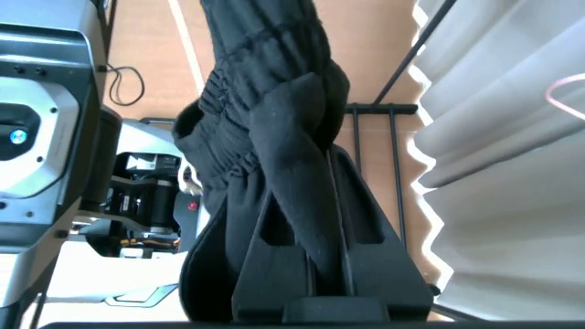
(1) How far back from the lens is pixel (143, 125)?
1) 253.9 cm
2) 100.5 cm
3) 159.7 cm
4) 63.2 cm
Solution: 2
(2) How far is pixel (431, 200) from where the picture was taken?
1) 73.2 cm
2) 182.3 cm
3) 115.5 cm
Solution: 3
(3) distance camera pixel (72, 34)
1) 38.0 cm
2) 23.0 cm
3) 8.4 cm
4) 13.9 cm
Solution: 1
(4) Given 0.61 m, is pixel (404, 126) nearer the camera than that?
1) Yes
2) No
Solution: 2
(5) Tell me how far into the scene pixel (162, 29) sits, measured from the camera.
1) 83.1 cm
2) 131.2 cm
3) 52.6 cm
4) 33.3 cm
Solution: 2
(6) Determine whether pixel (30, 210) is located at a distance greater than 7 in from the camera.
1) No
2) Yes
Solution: 2
